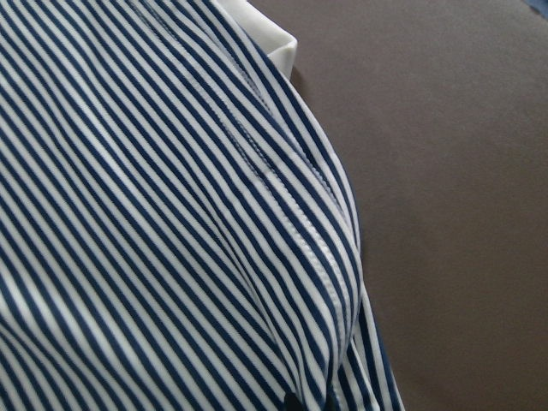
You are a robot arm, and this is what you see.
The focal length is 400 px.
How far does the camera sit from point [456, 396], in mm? 157 mm
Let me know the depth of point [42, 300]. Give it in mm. 174 mm
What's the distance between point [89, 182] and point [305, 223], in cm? 10.5 cm
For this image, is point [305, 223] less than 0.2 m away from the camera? Yes
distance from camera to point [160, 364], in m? 0.167 m
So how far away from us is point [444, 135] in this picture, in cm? 19.2 cm
